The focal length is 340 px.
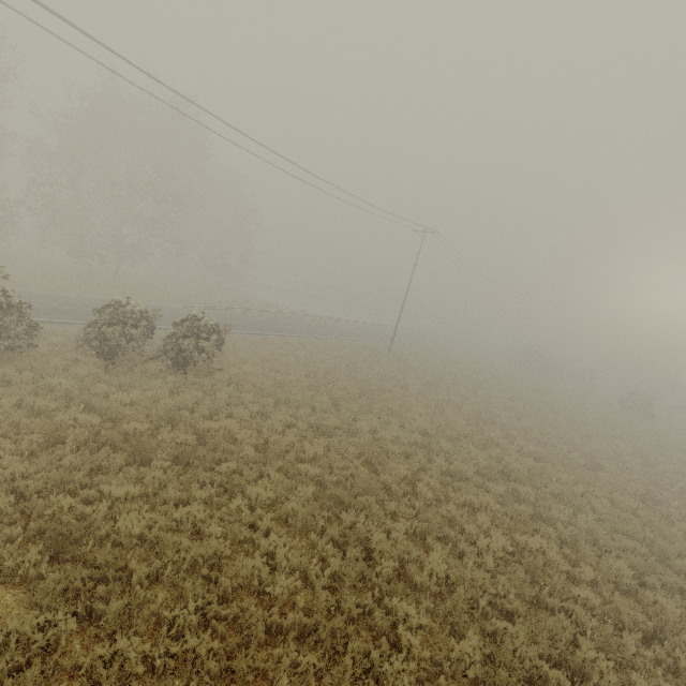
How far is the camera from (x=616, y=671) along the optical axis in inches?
260

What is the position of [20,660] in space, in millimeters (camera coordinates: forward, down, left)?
(4328, 4010, 4064)

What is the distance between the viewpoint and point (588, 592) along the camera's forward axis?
754 centimetres

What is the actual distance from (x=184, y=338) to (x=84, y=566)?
9.27 meters

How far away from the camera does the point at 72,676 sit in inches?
177

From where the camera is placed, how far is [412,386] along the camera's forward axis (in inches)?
880

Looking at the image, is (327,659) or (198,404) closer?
(327,659)

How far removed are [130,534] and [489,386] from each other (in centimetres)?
2768

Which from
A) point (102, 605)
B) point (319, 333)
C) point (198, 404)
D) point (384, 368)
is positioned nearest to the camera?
point (102, 605)

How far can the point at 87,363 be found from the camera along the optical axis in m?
13.3

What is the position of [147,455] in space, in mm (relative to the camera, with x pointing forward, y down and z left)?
(8828, 2883, 5035)

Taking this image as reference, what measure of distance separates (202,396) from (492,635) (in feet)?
36.4

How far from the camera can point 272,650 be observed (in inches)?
213

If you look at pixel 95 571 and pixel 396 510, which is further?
pixel 396 510

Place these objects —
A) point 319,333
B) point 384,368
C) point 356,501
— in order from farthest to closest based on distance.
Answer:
point 319,333
point 384,368
point 356,501

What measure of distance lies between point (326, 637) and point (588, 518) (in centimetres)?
1046

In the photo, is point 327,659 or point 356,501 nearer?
point 327,659

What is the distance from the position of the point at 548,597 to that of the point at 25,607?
31.9 feet

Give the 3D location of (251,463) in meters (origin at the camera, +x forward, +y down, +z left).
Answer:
(9.80, 3.45, 2.62)

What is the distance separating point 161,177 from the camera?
2853 cm
